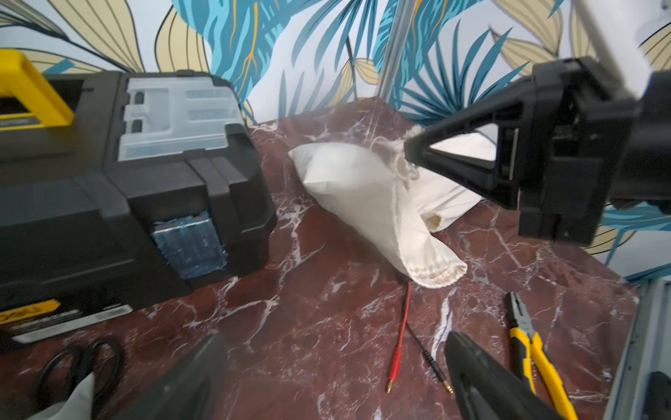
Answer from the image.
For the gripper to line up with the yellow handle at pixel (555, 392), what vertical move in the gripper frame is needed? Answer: 0.227 meters down
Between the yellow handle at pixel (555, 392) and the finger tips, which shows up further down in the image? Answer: the yellow handle at pixel (555, 392)
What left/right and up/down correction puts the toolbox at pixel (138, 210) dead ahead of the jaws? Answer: 0.155 meters left and 0.003 meters up
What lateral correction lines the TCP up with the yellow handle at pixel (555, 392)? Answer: 0.269 meters right
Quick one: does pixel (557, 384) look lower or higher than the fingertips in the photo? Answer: lower
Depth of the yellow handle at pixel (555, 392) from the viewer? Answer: 0.285 meters
